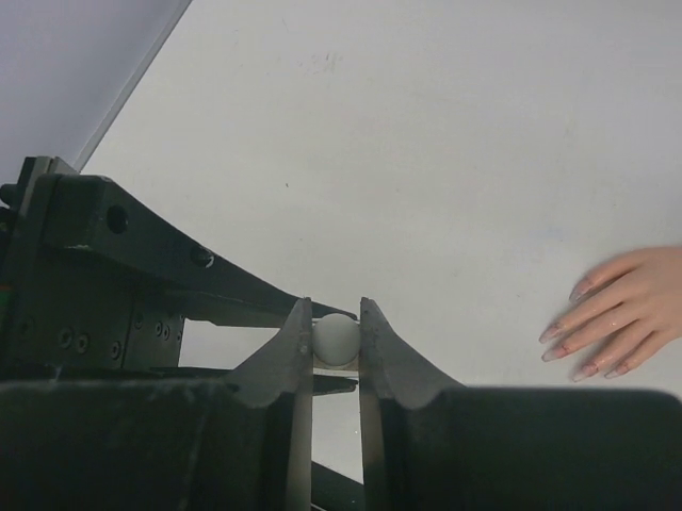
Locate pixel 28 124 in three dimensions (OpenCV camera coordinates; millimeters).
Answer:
(-427, -186, 559)

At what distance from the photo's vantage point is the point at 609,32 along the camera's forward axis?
1.693 ft

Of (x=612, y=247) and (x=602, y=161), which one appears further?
(x=602, y=161)

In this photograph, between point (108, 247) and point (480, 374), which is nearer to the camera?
point (108, 247)

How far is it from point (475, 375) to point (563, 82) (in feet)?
1.216

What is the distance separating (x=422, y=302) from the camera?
438mm

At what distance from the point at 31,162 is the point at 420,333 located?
0.370 meters

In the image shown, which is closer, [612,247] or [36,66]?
[612,247]

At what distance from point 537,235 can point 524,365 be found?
139mm

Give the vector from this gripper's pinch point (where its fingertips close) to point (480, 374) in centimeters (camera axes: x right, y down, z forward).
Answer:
(13.7, 9.3, 25.7)

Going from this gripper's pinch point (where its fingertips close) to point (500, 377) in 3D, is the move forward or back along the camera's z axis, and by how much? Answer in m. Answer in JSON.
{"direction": "forward", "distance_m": 0.254}

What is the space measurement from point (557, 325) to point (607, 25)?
400mm

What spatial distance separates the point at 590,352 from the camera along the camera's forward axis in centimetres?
39.7

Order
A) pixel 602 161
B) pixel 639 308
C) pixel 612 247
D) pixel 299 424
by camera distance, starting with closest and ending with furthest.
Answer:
pixel 299 424
pixel 639 308
pixel 612 247
pixel 602 161

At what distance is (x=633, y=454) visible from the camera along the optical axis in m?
0.032

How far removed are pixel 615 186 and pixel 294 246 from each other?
0.360 m

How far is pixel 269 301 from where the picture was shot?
0.514 feet

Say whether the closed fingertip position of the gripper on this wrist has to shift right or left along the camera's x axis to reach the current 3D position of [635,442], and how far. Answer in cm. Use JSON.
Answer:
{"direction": "right", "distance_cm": 2.4}

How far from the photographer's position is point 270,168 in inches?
20.57

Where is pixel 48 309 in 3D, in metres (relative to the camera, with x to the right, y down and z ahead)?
(-0.073, 0.012, 0.103)

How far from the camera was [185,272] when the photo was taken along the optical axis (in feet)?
0.436

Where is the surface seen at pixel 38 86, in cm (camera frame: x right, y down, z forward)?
(-41.1, -23.6, 55.7)

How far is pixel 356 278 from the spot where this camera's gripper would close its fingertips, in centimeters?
30.9

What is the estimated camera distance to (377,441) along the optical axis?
69mm

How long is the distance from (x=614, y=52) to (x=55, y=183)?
2.026ft

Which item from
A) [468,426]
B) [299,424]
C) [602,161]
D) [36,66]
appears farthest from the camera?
[36,66]

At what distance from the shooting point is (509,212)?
0.458 m
